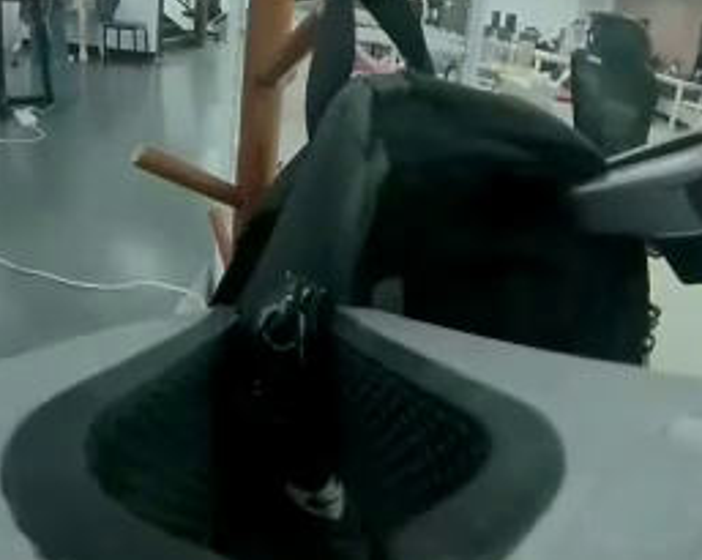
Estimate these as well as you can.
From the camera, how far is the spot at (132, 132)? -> 1933 millimeters
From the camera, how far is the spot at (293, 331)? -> 116 millimeters
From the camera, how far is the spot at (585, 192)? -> 190 millimeters
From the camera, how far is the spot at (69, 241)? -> 1160 millimeters
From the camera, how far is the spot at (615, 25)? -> 1148 millimeters
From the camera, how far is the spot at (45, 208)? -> 1247 millimeters
